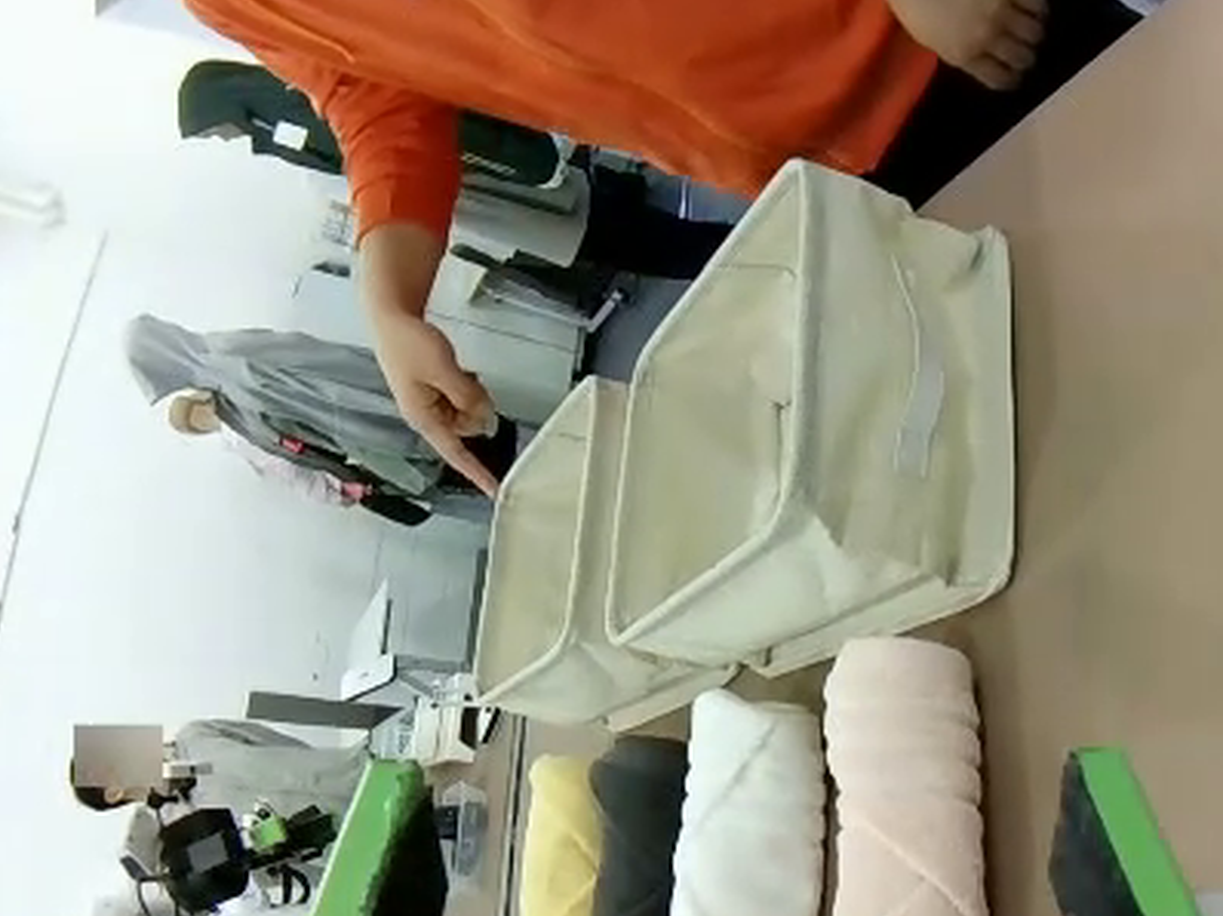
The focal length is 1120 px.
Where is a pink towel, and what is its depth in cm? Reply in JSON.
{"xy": [904, 856], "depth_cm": 48.9}
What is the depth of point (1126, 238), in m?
0.52
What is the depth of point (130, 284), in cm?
463.9
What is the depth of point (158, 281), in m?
4.73
